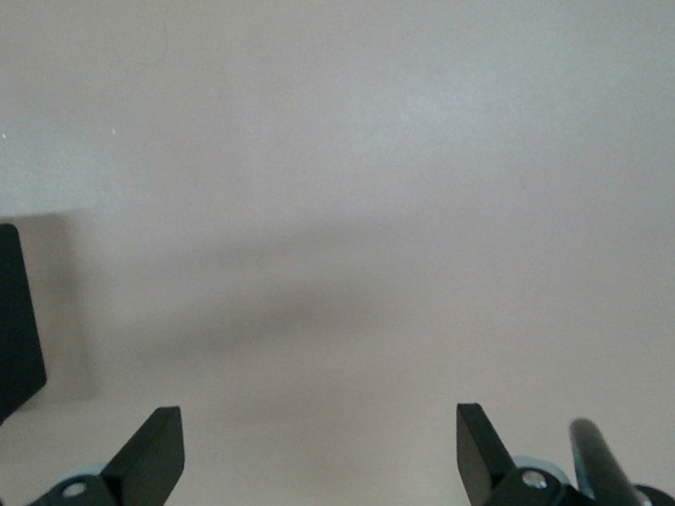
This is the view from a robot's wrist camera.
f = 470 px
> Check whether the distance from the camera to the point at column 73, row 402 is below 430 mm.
No
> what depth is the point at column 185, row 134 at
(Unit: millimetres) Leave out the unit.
569
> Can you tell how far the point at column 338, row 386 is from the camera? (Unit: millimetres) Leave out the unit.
615
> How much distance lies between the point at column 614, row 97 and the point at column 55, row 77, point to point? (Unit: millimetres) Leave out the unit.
670
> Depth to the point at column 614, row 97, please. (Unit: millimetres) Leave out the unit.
531
